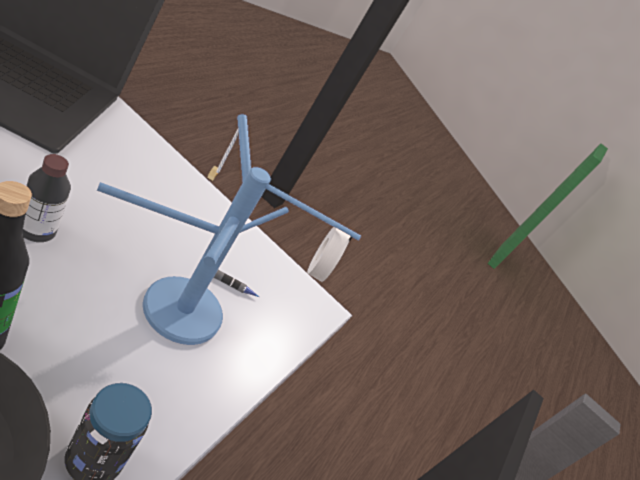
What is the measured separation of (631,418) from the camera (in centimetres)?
273.3

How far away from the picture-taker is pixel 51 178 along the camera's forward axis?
75.1 cm

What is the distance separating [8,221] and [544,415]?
92.56 inches

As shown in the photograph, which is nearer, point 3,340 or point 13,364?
point 13,364

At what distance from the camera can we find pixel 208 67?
3083 mm

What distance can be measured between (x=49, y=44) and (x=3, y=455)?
780 millimetres

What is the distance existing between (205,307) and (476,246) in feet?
8.272

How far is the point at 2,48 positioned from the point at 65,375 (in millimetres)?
663

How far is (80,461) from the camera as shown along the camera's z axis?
59.4cm

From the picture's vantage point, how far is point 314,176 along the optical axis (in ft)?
9.329

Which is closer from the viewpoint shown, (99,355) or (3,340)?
(3,340)

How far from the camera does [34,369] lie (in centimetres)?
68.2

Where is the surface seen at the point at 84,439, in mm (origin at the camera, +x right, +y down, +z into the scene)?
(-231, 195, 577)

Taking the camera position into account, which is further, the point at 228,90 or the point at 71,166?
the point at 228,90

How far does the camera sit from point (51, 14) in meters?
1.076

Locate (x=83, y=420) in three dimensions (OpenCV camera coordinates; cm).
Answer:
(-23.2, 17.7, 57.8)

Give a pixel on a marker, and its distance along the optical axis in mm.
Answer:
(234, 283), 922 mm

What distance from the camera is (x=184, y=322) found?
818 millimetres
